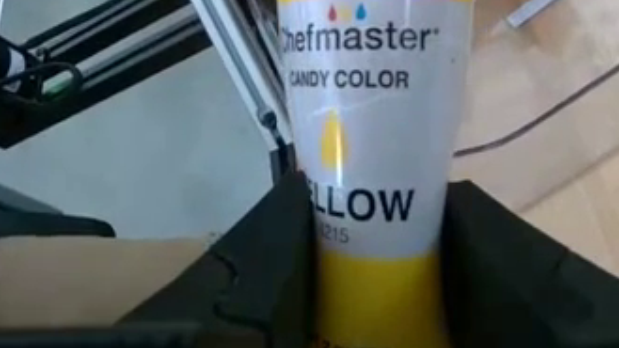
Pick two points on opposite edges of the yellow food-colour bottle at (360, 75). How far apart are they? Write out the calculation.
Actual span ≈ 2.7 cm
Opposite edges: (285, 75), (465, 75)
Apparent span = 465 − 285 = 180 px
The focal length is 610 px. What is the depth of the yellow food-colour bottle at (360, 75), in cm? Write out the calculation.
Distance from the camera = focal length × actual span ÷ apparent span = 610 × 2.7 ÷ 180 = 9.2 cm
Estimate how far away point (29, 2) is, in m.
2.38
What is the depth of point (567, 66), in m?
0.31
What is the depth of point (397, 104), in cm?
8.5
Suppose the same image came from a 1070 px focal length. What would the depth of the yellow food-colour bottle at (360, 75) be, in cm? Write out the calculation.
Distance from the camera = focal length × actual span ÷ apparent span = 1070 × 2.7 ÷ 180 = 16.1 cm
